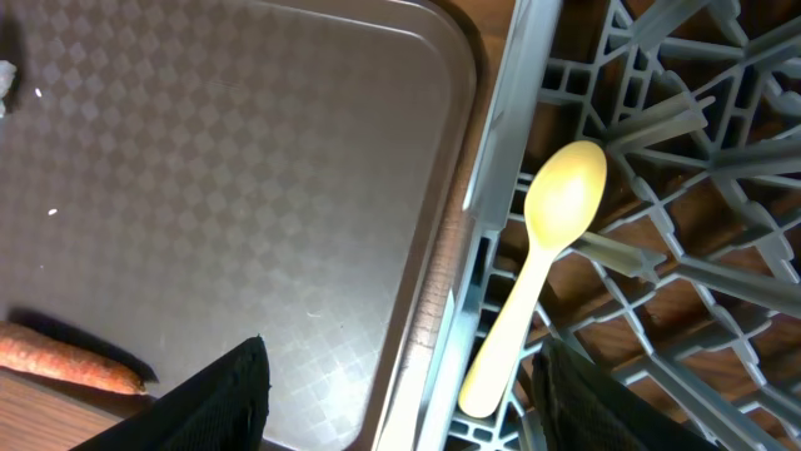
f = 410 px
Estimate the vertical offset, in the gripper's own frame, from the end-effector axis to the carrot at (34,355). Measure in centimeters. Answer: 12.0 centimeters down
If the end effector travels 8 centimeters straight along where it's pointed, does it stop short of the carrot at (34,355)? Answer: Yes
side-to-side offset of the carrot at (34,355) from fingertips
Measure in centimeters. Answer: 24.2 centimeters to the left
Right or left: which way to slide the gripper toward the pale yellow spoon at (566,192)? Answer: Right
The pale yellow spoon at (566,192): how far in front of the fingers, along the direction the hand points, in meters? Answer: 0.104 meters
